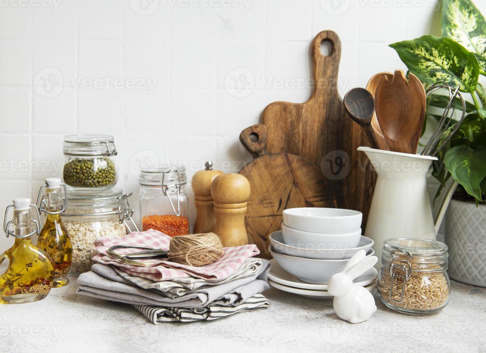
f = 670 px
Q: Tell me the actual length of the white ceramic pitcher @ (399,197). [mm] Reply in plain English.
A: About 209 mm, I think.
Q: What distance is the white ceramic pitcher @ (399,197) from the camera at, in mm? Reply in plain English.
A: 1193 mm, roughly.
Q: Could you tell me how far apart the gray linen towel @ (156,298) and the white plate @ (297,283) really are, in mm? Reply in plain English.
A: roughly 236 mm
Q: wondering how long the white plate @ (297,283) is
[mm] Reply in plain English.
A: I'd say 184 mm.
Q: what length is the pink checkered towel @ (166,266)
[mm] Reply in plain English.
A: My estimate is 267 mm.
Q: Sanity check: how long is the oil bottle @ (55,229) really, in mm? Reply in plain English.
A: Best guess, 193 mm.
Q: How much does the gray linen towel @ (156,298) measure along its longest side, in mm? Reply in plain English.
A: Roughly 306 mm.
